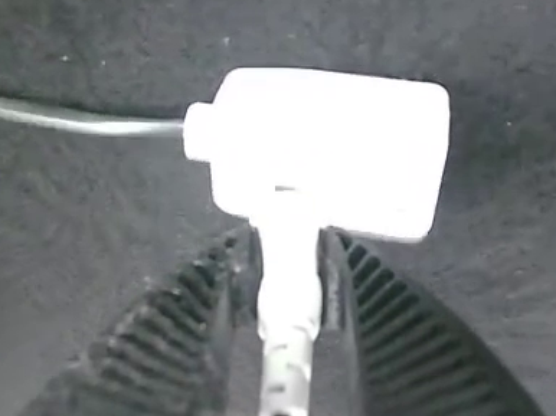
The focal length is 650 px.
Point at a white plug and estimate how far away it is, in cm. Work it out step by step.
Pixel: (311, 150)
Edge pixels: (285, 414), (323, 70)
Apparent size = sqrt((323 - 285)^2 + (414 - 70)^2) = 346 px
Real size: about 6.8 cm
Distance from the camera = focal length * real size / apparent size = 650 * 6.8 / 346 = 12.8 cm
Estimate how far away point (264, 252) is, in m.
0.13
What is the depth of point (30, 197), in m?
0.17
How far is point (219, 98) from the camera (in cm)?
13.6
